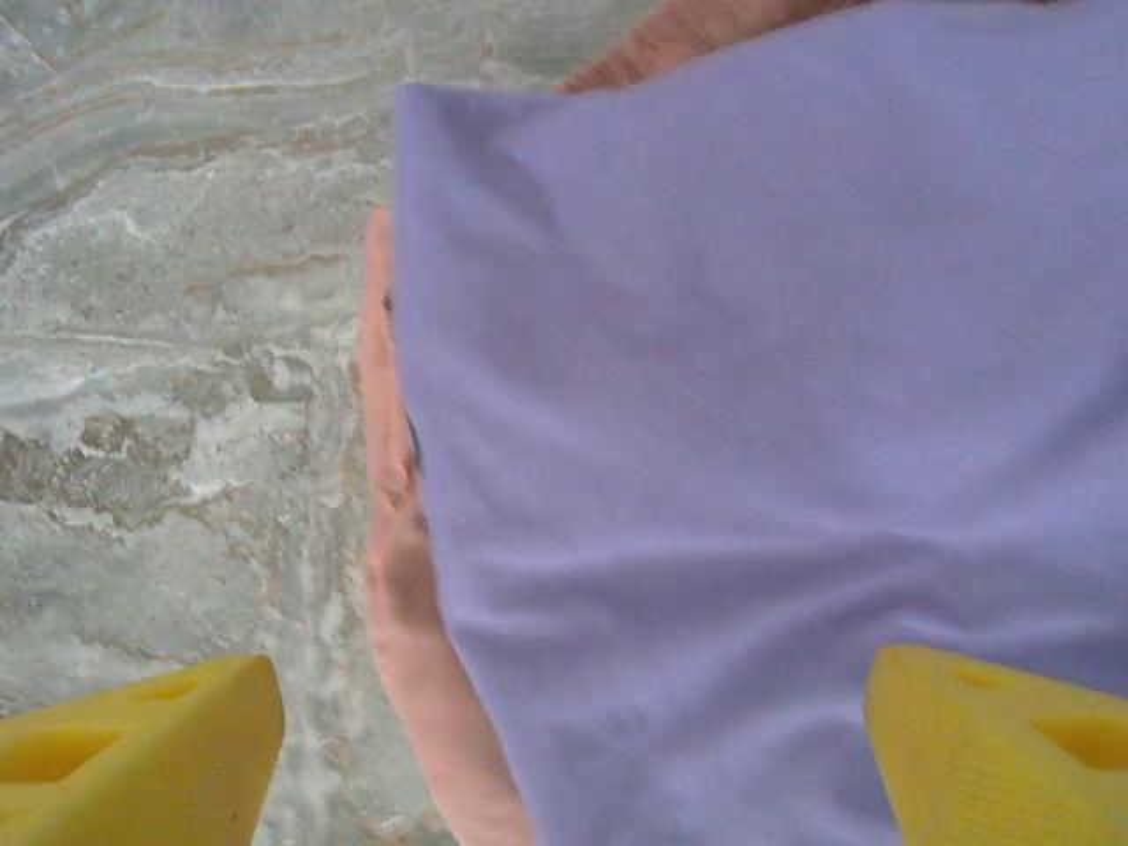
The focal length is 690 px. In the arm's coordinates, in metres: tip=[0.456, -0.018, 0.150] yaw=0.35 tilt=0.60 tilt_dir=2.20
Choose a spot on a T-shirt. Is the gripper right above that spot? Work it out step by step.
T-shirt: pixel (758, 441)
Going straight down, the gripper lands at: (631, 609)
Gap right in the image ≈ 0.032 m
Gap up in the image ≈ 0.041 m
Image right, in the arm's axes = (cos(yaw), sin(yaw)) = (cos(0.35), sin(0.35)) = (0.939, 0.343)
Image up, in the arm's axes = (-sin(yaw), cos(yaw)) = (-0.343, 0.939)
Move = gap right * image right + gap up * image up = 0.032 * (0.939, 0.343) + 0.041 * (-0.343, 0.939) = (0.016, 0.049) m
Goal = tip + move = (0.456, -0.018) + (0.016, 0.049) = (0.472, 0.031) m
Length of the move = sqrt(0.016^2 + 0.049^2) = 0.052 m
Lined up (within 0.02 m)? 0.052 >= 0.02, so no
